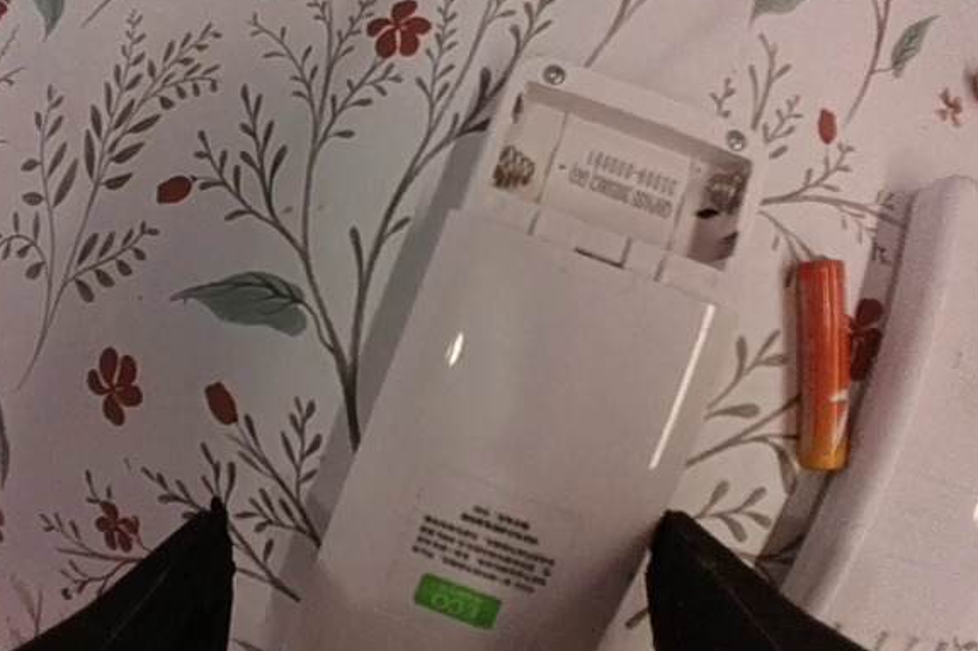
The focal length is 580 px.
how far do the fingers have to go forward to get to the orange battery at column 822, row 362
About 16mm, forward only.
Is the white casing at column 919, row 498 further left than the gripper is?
no
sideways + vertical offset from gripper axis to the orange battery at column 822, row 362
Move the gripper 76mm to the right and 25mm up.
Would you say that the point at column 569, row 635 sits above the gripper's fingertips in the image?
No.
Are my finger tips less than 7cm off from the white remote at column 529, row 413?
yes
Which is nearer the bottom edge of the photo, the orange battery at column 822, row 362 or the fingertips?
The fingertips are nearer the bottom of the photo than the orange battery at column 822, row 362.
